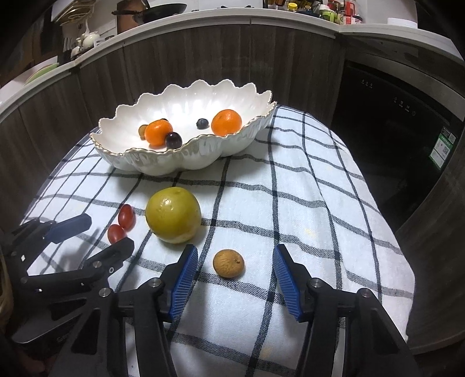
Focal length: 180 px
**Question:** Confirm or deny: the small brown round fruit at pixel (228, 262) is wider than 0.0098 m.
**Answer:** yes

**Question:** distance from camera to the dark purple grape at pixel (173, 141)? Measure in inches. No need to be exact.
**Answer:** 9

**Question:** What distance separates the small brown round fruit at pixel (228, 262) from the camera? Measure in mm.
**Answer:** 121

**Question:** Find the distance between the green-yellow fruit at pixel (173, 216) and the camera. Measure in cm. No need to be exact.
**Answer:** 13

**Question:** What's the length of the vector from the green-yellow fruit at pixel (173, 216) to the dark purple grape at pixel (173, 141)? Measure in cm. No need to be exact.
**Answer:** 14

